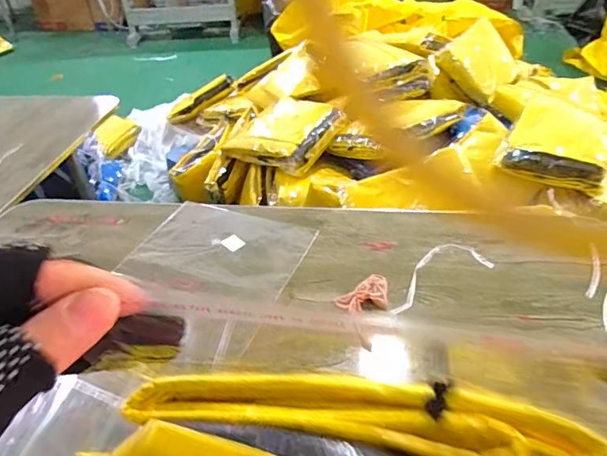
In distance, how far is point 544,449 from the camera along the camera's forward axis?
0.196 m

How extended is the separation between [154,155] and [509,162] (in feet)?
4.711

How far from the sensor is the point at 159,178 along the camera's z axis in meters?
1.920

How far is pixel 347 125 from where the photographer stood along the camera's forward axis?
4.220ft

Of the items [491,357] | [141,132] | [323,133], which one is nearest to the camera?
[491,357]

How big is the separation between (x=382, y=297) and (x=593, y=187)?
2.164 feet

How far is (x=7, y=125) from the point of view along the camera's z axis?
1.263 m

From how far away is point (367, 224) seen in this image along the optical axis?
86.0 cm

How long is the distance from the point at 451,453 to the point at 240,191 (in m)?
1.343

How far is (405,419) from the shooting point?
202mm

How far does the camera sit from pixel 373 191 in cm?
108.0

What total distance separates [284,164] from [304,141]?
87 mm

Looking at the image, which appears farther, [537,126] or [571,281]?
[537,126]

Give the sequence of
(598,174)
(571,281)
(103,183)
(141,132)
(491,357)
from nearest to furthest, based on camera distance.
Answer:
(491,357)
(571,281)
(598,174)
(103,183)
(141,132)

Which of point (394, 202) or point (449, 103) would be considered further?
point (449, 103)

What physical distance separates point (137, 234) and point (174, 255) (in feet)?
0.377

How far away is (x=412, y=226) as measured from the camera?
0.849 m

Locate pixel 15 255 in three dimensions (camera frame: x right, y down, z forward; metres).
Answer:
(-0.105, 0.010, 0.166)

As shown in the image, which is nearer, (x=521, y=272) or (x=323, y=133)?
(x=521, y=272)

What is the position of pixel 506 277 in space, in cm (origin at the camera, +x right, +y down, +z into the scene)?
(33.3, 8.1, 74.1)

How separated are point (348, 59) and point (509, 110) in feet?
1.688

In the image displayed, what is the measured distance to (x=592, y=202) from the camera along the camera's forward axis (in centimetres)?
103.8

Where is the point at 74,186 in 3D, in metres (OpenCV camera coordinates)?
(-0.707, -0.129, 1.405)
